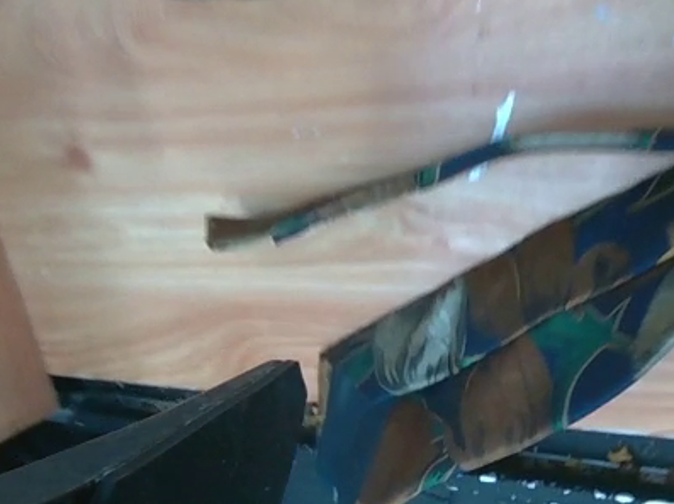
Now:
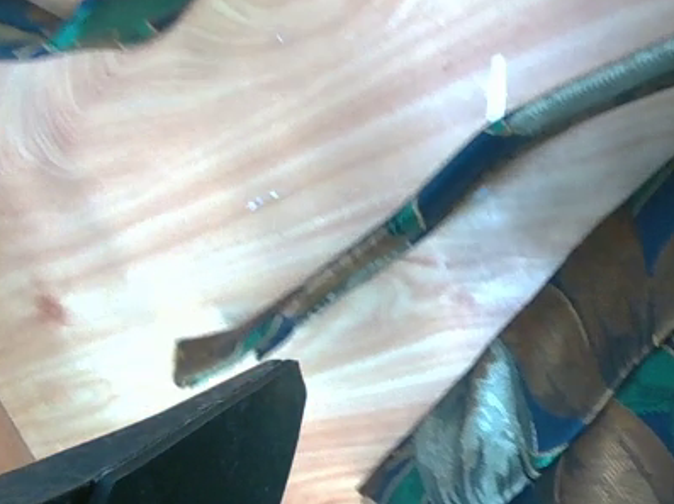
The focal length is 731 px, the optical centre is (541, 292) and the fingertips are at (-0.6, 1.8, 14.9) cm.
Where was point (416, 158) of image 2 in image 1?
[434, 139]
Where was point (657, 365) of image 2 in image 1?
[563, 320]
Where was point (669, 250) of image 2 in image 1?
[591, 254]
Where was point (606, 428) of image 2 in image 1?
[514, 350]
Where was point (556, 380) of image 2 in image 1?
[490, 313]
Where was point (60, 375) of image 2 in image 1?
[68, 214]
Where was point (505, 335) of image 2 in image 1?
[466, 275]
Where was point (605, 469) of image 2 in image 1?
[503, 375]
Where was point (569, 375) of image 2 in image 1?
[500, 312]
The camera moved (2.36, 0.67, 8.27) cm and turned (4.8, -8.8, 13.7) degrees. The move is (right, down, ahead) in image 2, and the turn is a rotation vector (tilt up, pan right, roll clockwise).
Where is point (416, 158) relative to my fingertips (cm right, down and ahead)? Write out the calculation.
Same point in image 1: (434, 139)
Lens distortion: small
With the camera's turn undone = (434, 139) rotated by (-4.8, 8.8, -13.7) degrees = (522, 219)
Parallax in x = 522 - 416 = 106 px
Pixels from centre = 522 - 541 = -19 px
Depth = (focal length * move right - pixels from centre * move ahead) / parallax = (731 * 2.36 - (-19) * 8.27) / 106 = (1725.16 - (-157.13)) / 106 = 1882.29 / 106 = 17.8 cm
Right of the camera = (x - centre x) * depth / focal length = (416 - 541) * 17.8 / 731 = -3.0 cm
Down from the camera = (y - centre y) * depth / focal length = (158 - 292) * 17.8 / 731 = -3.3 cm
Offset = (right, down, depth) - fingertips = (-3.0, -3.3, 17.8) - (-0.6, 1.8, 14.9) = (-2.4, -5.1, 2.9) cm
Is that point where the fingertips would close? no
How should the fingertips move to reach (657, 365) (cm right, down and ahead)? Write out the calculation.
Same point in image 1: (563, 320)
Lens distortion: small
With the camera's turn undone = (563, 320) rotated by (-4.8, 8.8, -13.7) degrees = (690, 362)
Parallax in x = 690 - 657 = 33 px
Pixels from centre = 690 - 541 = 149 px
Depth = (focal length * move right - pixels from centre * move ahead) / parallax = (731 * 2.36 - 149 * 8.27) / 33 = (1725.16 - 1232.23) / 33 = 492.93 / 33 = 14.9 cm
Right of the camera = (x - centre x) * depth / focal length = (657 - 541) * 14.9 / 731 = 2.4 cm
Down from the camera = (y - centre y) * depth / focal length = (365 - 292) * 14.9 / 731 = 1.5 cm
Offset = (right, down, depth) - fingertips = (2.4, 1.5, 14.9) - (-0.6, 1.8, 14.9) = (3.0, -0.3, 0.0) cm
Is that point where the fingertips would close? maybe
